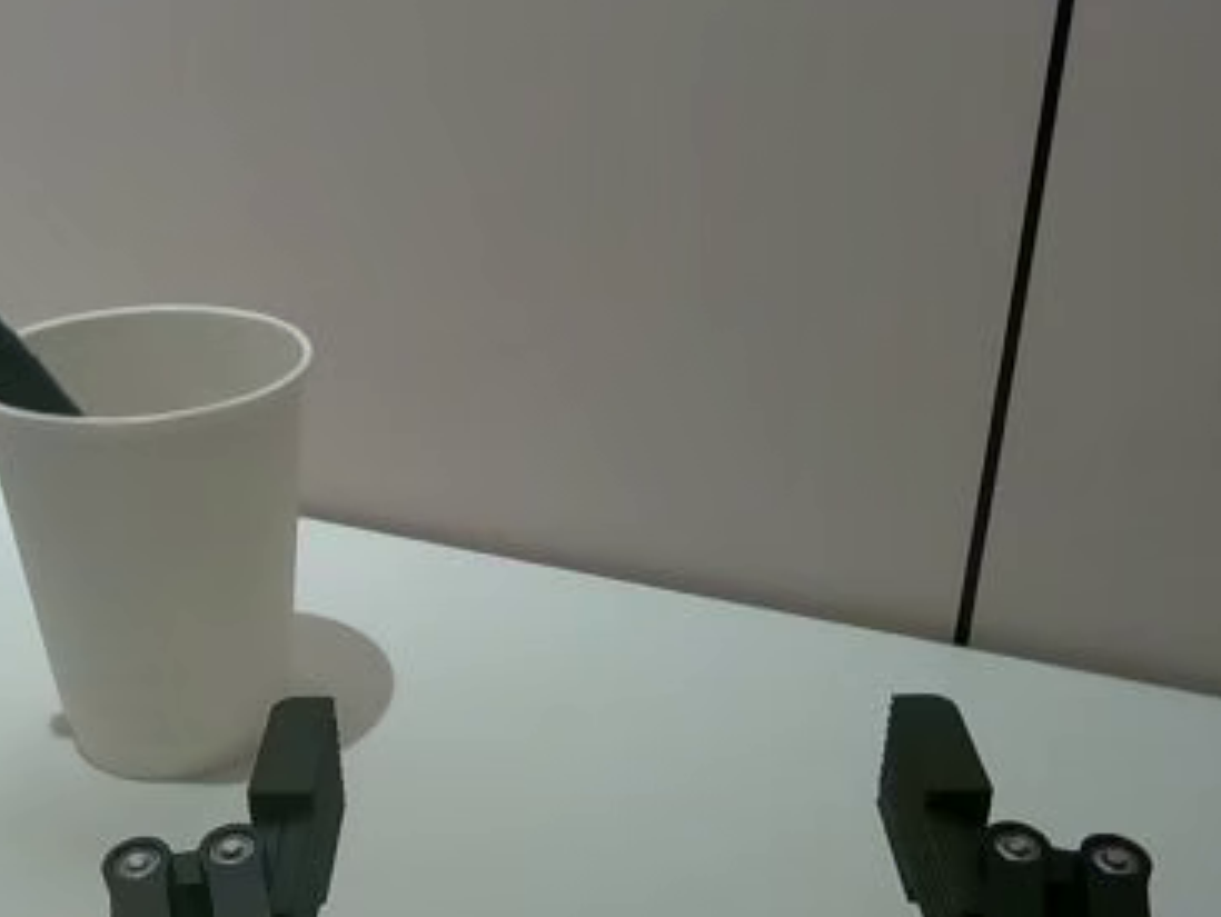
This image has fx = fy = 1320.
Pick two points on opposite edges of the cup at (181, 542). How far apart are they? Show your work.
Actual size ≈ 13.7 cm
Endpoints: (126, 308), (238, 778)
Size in pixels = √((238 − 126)² + (778 − 308)²) = 483 px
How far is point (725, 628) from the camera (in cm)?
44.3
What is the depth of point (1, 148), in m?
0.504
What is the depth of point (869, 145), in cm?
38.8
